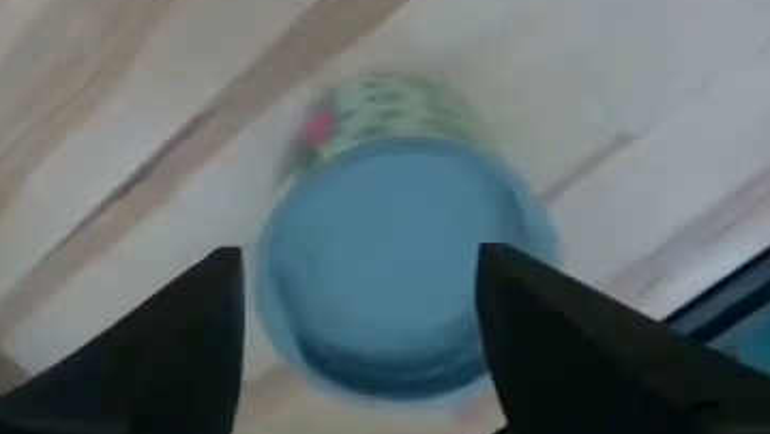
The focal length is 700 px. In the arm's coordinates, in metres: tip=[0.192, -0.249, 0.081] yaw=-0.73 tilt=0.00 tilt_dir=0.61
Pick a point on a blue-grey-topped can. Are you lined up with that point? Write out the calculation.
Blue-grey-topped can: at (406, 192)
Where the gripper would land: (345, 188)
Offset right in the picture ≈ 0.012 m
Offset up in the picture ≈ -0.001 m
Picture right, in the arm's axes = (cos(yaw), sin(yaw)) = (cos(-0.73), sin(-0.73)) = (0.745, -0.667)
Picture up, in the arm's axes = (-sin(yaw), cos(yaw)) = (0.667, 0.745)
Move = offset right × picture right + offset up × picture up = 0.012 × (0.745, -0.667) + (-0.001) × (0.667, 0.745) = (0.008, -0.009) m
New position = tip + move = (0.192, -0.249) + (0.008, -0.009) = (0.200, -0.258) m
Length of the move = √(0.008² + (-0.009)²) = 0.012 m
Lined up (within 0.02 m)? 0.012 < 0.02, so yes
